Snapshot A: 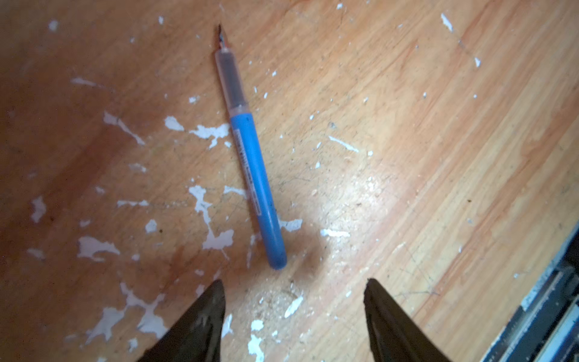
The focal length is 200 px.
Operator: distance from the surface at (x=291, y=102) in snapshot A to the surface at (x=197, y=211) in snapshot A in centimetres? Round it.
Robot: 8
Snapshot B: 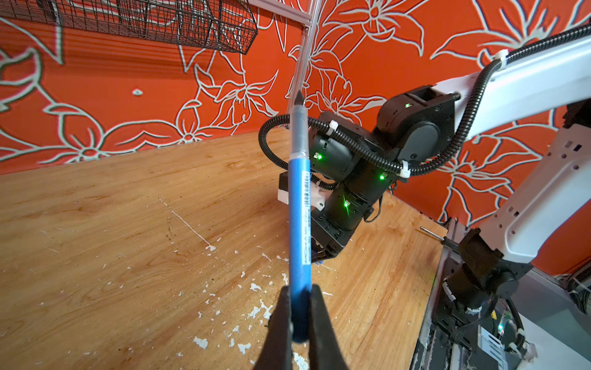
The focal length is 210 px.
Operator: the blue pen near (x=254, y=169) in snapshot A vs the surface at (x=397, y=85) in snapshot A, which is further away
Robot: surface at (x=397, y=85) in snapshot A
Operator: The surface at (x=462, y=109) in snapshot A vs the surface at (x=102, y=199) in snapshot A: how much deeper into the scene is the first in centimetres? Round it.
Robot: 4
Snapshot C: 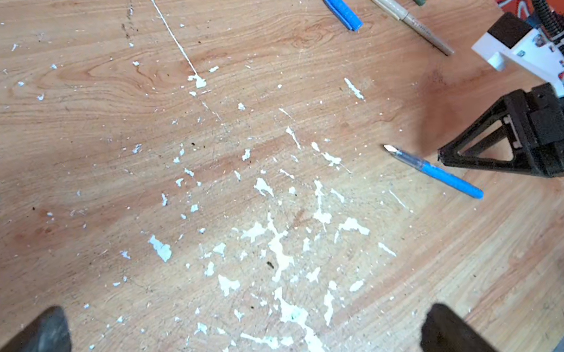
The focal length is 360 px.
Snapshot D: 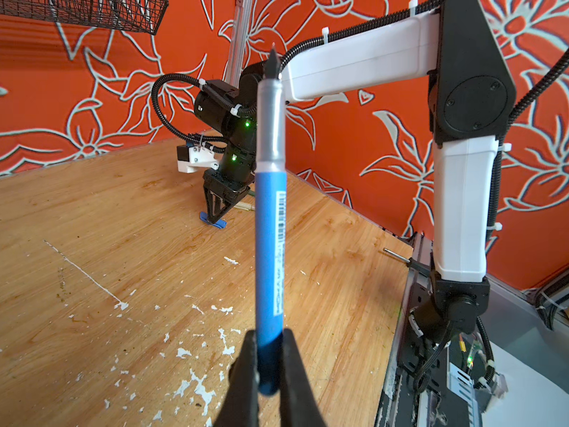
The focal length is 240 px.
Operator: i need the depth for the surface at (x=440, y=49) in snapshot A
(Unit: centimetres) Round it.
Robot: 13
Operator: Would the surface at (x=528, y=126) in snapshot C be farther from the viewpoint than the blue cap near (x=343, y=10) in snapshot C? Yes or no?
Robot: no
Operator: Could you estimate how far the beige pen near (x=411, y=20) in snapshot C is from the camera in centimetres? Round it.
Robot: 48
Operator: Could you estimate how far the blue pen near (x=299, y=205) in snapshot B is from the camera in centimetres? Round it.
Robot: 8
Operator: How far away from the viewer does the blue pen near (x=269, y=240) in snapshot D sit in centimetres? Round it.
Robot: 8
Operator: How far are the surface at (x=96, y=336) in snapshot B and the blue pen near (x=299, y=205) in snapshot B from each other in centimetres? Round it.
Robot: 35
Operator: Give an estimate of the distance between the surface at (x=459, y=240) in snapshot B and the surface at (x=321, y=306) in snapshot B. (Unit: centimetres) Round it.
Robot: 70
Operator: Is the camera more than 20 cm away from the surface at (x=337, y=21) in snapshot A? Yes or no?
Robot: no
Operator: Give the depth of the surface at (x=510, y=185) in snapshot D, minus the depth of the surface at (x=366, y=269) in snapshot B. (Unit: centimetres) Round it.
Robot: 14
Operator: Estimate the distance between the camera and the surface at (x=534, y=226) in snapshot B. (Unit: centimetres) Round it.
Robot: 30
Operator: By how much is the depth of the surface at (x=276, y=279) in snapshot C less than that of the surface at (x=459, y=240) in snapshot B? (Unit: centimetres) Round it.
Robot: 29
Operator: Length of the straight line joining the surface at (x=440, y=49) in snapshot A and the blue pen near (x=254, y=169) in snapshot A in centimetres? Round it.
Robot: 14
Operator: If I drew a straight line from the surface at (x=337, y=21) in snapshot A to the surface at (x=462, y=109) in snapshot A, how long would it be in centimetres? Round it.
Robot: 10
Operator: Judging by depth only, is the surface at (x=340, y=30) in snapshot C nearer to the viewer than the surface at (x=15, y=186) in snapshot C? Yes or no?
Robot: no
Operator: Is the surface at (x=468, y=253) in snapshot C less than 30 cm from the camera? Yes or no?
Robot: no
